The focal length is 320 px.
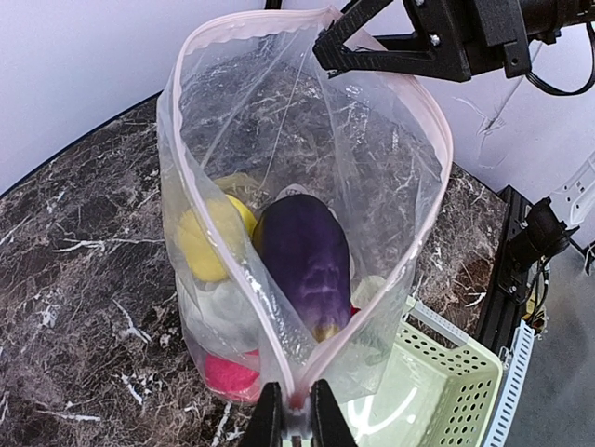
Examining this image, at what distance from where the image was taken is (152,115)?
1.751ft

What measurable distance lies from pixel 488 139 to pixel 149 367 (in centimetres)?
76.0

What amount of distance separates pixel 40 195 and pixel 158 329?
0.300 meters

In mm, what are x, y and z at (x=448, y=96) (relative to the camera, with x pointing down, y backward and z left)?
(-283, -606, -350)

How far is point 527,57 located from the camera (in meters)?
0.106

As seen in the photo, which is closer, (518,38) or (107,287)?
(518,38)

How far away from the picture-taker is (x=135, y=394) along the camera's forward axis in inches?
11.26

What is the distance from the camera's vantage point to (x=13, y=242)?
1.126 ft

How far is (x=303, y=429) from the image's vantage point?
7.8cm

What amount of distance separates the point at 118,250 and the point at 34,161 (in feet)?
0.884

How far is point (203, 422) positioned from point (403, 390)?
237 mm

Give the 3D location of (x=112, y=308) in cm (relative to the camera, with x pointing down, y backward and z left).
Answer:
(10.1, -33.4, 21.4)

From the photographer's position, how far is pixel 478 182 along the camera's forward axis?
605mm

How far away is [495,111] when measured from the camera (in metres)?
0.559

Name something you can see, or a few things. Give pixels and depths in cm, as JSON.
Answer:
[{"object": "purple toy eggplant", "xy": [302, 256], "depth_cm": 19.8}]

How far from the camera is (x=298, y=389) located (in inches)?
3.30

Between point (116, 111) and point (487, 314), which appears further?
point (116, 111)

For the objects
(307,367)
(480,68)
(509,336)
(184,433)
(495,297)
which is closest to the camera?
(307,367)
